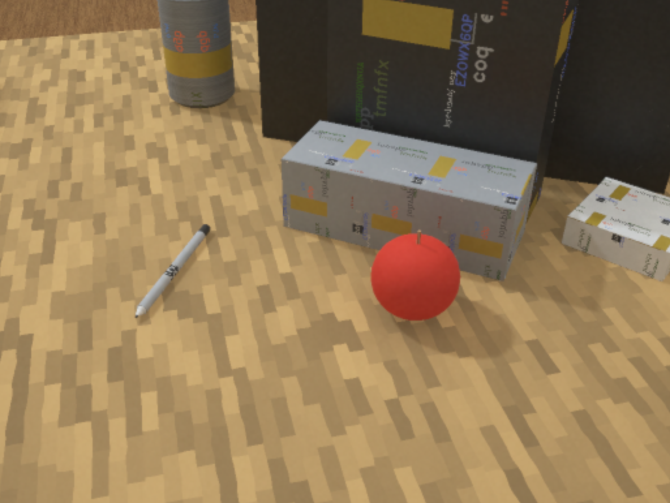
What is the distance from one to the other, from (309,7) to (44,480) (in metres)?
0.452

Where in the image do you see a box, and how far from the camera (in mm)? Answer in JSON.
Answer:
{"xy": [451, 48], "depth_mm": 590}

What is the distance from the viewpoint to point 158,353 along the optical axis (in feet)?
1.706

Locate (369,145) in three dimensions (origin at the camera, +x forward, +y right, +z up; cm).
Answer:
(62.7, 2.8, 8.6)

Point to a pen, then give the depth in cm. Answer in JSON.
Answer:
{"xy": [172, 271], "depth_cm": 58.3}

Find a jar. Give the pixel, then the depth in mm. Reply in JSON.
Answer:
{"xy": [196, 33], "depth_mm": 777}

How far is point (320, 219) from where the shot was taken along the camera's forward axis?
0.626 m

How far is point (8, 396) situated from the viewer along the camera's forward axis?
486mm

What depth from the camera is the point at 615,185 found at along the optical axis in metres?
0.651

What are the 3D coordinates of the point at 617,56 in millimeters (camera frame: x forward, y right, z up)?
(640, 230, 159)

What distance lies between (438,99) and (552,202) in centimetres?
14.8

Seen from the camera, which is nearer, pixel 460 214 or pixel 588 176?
pixel 460 214

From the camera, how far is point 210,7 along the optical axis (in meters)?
0.769

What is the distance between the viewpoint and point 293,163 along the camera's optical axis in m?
0.606

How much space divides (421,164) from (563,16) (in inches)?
5.71

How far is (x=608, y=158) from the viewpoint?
690mm

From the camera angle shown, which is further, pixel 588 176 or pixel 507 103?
pixel 588 176

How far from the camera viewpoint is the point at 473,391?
1.624 ft

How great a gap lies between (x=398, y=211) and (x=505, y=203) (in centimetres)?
8.2
